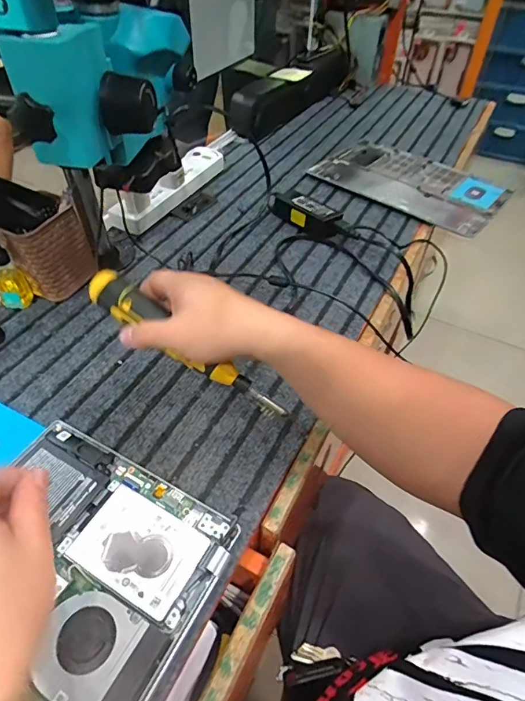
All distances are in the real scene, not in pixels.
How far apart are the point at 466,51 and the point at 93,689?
1516 millimetres

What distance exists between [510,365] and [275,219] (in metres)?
1.215

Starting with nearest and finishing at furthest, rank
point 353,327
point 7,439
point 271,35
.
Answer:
point 7,439, point 353,327, point 271,35

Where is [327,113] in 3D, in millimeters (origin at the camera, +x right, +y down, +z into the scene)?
(147, -533, 987)

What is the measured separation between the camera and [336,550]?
537 mm

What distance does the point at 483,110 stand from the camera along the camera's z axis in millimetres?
956

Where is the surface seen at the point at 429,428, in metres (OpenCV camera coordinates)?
(0.137, 0.064, 0.359)

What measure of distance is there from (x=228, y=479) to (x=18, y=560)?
0.210 meters

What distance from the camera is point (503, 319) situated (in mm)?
1883

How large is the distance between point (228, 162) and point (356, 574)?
74.6 cm

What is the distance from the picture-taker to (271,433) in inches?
17.70

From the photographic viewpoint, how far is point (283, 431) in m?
0.452

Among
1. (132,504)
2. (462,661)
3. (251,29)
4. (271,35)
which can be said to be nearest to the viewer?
(462,661)

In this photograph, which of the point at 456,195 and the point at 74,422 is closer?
the point at 74,422

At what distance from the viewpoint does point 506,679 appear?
0.273 meters

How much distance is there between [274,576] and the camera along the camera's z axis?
0.364 meters

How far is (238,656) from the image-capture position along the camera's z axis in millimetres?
323

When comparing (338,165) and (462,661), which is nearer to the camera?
(462,661)

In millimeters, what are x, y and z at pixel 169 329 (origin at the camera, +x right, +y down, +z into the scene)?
(-80, -18, 373)

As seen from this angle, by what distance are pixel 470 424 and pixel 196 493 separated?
247 mm

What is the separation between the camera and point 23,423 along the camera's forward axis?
0.447 metres

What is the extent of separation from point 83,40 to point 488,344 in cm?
153.1

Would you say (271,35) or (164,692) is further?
(271,35)
